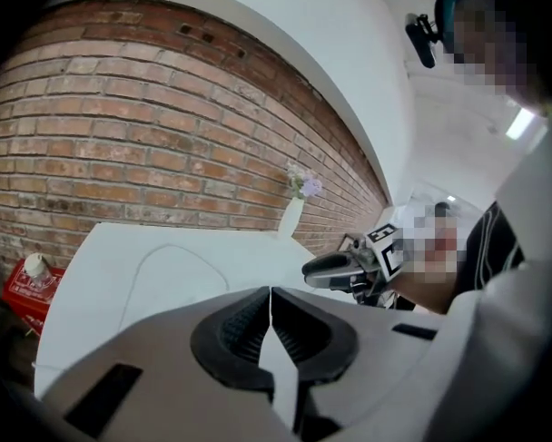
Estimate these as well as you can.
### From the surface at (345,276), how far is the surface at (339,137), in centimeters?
80 cm

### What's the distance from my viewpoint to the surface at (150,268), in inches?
Depth: 9 in.

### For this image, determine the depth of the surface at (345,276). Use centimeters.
It's roughly 21 cm from the lens.

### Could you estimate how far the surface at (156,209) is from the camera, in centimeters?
It's roughly 35 cm from the lens.

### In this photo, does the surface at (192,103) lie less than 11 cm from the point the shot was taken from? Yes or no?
No

